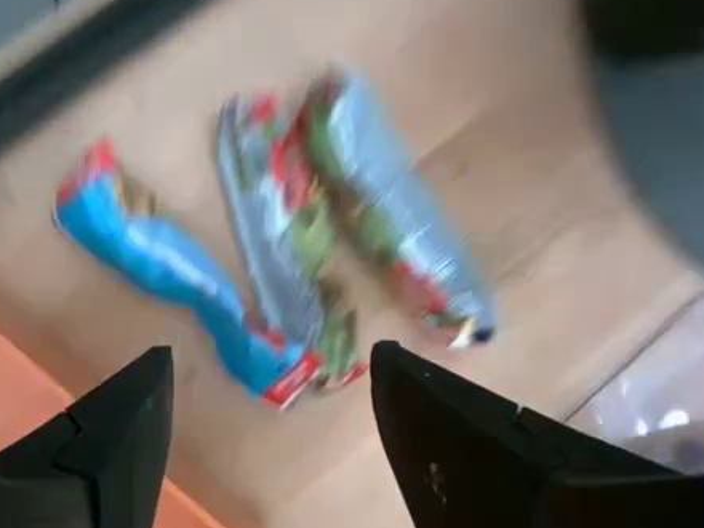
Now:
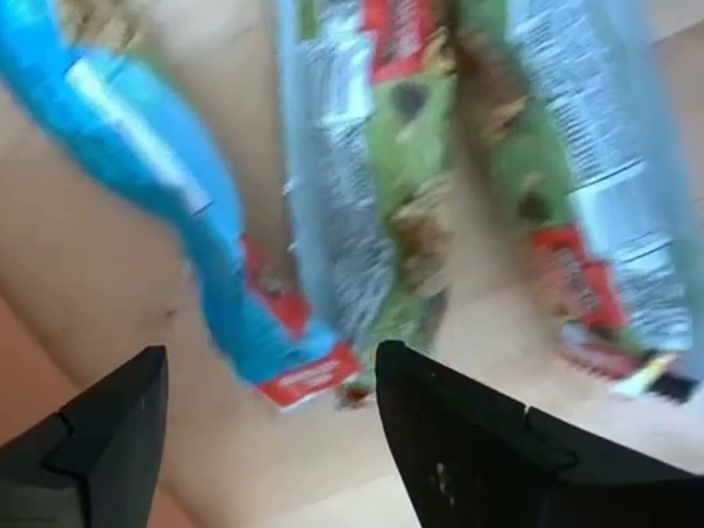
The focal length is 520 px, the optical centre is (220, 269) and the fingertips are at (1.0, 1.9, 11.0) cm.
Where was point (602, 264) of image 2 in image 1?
[427, 278]
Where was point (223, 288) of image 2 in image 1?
[234, 337]
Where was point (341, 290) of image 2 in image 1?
[296, 325]
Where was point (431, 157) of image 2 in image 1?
[325, 242]
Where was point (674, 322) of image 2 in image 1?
[469, 300]
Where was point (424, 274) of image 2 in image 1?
[339, 304]
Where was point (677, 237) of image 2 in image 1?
[457, 256]
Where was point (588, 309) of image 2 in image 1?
[428, 303]
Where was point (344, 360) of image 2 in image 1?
[310, 360]
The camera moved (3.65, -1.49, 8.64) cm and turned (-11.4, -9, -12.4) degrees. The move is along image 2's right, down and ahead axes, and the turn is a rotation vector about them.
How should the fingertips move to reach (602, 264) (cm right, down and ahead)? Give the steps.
In image 1: (427, 278)
Lens distortion: small
Without the rotation = (427, 278) rotated by (11.4, 9, 12.4) degrees = (535, 229)
Shift in x = 535 - 602 = -67 px
Pixels from centre = 535 - 220 = 315 px
Depth = (focal length * move right - pixels from centre * move ahead) / shift = (520 * 3.65 - 315 * 8.64) / (-67) = (1898 - 2721.6) / (-67) = -823.6 / (-67) = 12.3 cm
Right of the camera = (x - centre x) * depth / focal length = (602 - 220) * 12.3 / 520 = 9.0 cm
Down from the camera = (y - centre y) * depth / focal length = (264 - 269) * 12.3 / 520 = -0.1 cm
From the fingertips = (right, down, depth) - fingertips = (9.0, -0.1, 12.3) - (1.0, 1.9, 11.0) = (8.0, -2.0, 1.3) cm
Is that point where the fingertips would close? no
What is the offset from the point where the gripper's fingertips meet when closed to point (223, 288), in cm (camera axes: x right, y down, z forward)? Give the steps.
In image 1: (234, 337)
Lens distortion: small
Without the rotation = (234, 337) rotated by (11.4, 9, 12.4) degrees = (312, 244)
Shift in x = 312 - 223 = 89 px
Pixels from centre = 312 - 220 = 92 px
Depth = (focal length * move right - pixels from centre * move ahead) / shift = (520 * 3.65 - 92 * 8.64) / 89 = (1898 - 794.88) / 89 = 1103.12 / 89 = 12.4 cm
Right of the camera = (x - centre x) * depth / focal length = (223 - 220) * 12.4 / 520 = 0.1 cm
Down from the camera = (y - centre y) * depth / focal length = (288 - 269) * 12.4 / 520 = 0.5 cm
From the fingertips = (right, down, depth) - fingertips = (0.1, 0.5, 12.4) - (1.0, 1.9, 11.0) = (-0.9, -1.4, 1.4) cm
Is that point where the fingertips would close? no
